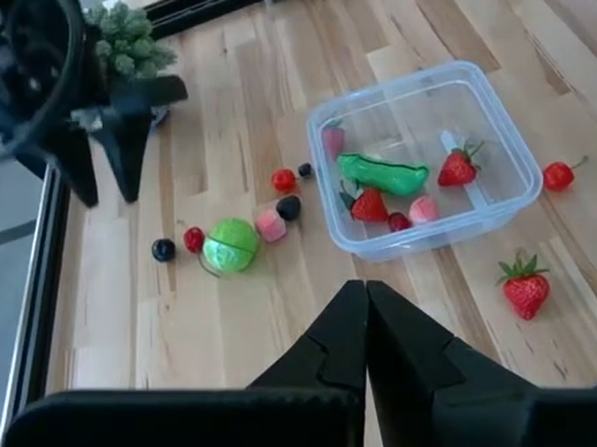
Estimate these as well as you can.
Q1. In a swap of the green pod at 396,178 and the green ball at 231,244, is the green ball at 231,244's trip across the image toward the left or right?
A1. Right.

Q2. If a cloth is pulled across the picture starting from the right edge, which gets covered first: the small red cherry at 282,177 or the green pod at 396,178?
A2. The green pod.

Q3. If x-coordinates increased from the right edge toward the left edge, would the strawberry at 524,283 have a lower x-coordinate than the small red cherry at 282,177?
A3. Yes.

Q4. If the left and right halves of the photo were swapped, would the strawberry at 524,283 end up in the left half?
A4. Yes.

